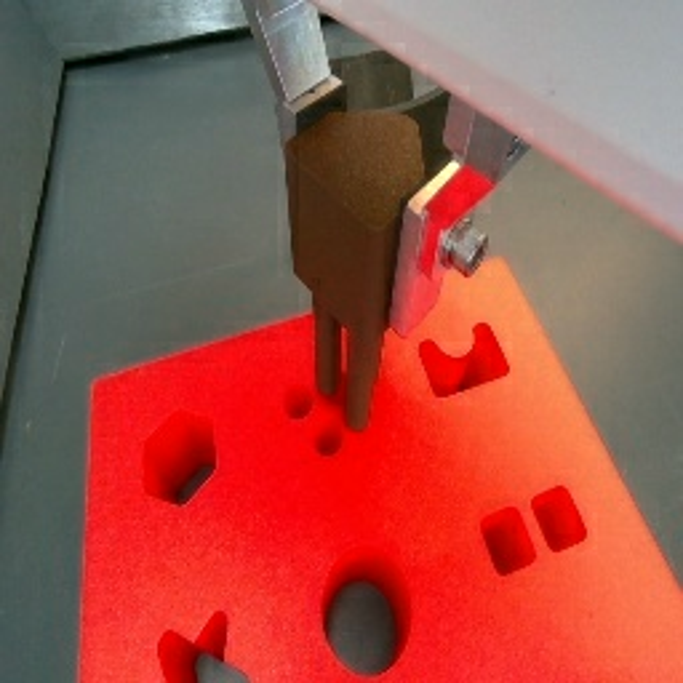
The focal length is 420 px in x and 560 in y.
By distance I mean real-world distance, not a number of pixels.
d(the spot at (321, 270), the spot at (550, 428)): 5.2 inches
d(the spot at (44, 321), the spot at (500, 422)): 11.7 inches
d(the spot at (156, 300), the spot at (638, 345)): 13.0 inches
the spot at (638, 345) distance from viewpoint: 10.9 inches
